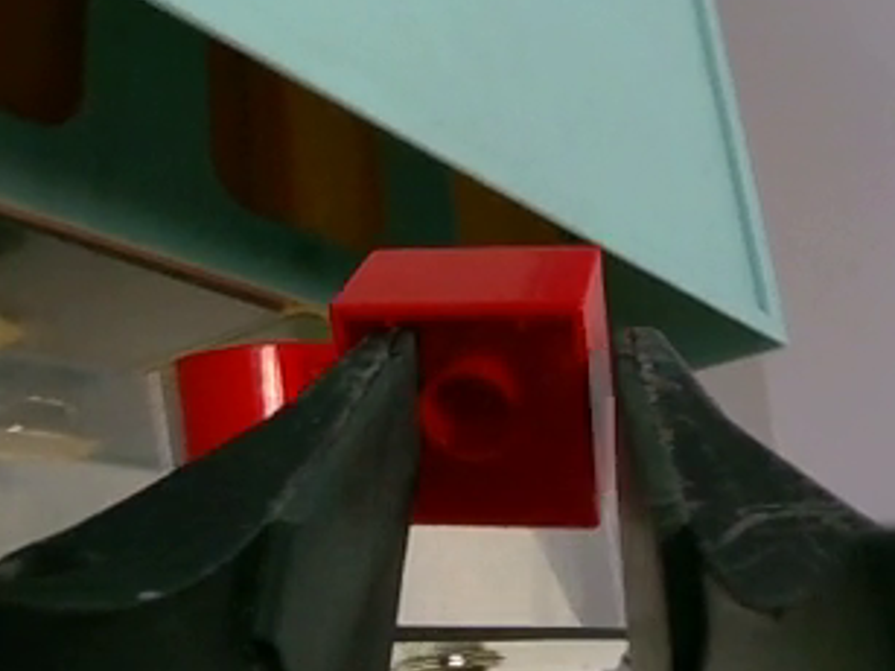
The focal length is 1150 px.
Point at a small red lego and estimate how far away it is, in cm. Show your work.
Position in the image: (508, 325)
Endpoints: (472, 249), (472, 523)
Size in the image = 523 - 249 = 274 px
Physical size ≈ 3.6 cm
Distance from the camera = focal length * physical size / size in the image = 1150 * 3.6 / 274 = 15.1 cm
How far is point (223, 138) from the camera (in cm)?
29.9
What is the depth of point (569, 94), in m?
0.317
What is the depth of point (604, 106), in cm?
33.7
